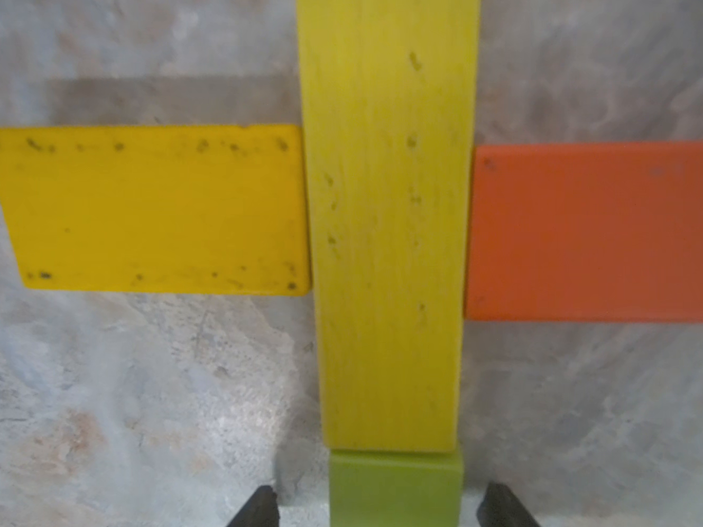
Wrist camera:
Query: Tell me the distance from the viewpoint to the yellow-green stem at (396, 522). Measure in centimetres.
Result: Around 7.9 centimetres.
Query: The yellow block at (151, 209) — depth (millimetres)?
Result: It's about 68 millimetres away.
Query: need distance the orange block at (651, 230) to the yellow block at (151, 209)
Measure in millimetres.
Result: Straight line: 91 millimetres.
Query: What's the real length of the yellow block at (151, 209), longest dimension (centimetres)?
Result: 6.0 centimetres end to end.
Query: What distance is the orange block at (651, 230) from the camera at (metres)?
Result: Roughly 0.062 metres.
